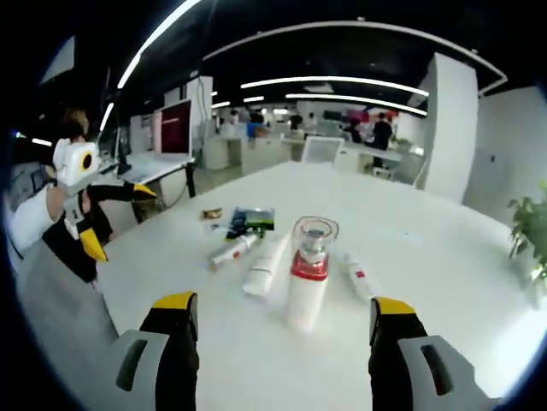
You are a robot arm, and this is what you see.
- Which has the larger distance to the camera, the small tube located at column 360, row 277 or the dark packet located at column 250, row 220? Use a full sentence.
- Between the dark packet located at column 250, row 220 and the small tube located at column 360, row 277, the one that lies farther from the camera is the dark packet.
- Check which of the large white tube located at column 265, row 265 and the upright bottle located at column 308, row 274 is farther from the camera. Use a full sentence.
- Between the upright bottle located at column 308, row 274 and the large white tube located at column 265, row 265, the one that lies farther from the camera is the large white tube.
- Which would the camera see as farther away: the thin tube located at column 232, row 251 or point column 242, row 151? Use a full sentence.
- Comparing how far the thin tube located at column 232, row 251 and point column 242, row 151 are from the camera, the farther is point column 242, row 151.
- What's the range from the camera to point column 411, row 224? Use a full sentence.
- Point column 411, row 224 lies at roughly 0.485 m from the camera.
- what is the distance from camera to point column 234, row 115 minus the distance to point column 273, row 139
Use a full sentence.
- In this image, point column 234, row 115 is behind point column 273, row 139 by roughly 1.316 m.
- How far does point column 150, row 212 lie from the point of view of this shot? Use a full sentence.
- The z-distance from the camera to point column 150, row 212 is 1.765 m.
